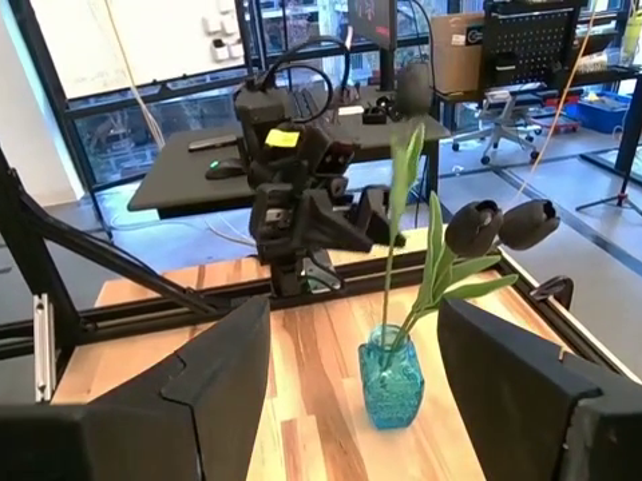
**Quick one: depth of the point at (454, 313)?**
Approx. 0.10 metres.

**What distance separates the point at (566, 123) from the camera?**
Approx. 3.75 metres.

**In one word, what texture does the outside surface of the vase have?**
Bumpy

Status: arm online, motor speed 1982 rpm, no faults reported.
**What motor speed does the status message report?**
1982 rpm

**Depth reading at the point at (518, 179)?**
Approx. 3.13 metres.

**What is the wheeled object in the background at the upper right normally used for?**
Sitting on

**I'd like the distance from the camera to the taller stem seen at (399, 201).**
Approx. 0.37 metres.

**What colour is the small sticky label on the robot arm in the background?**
The label is yellow.

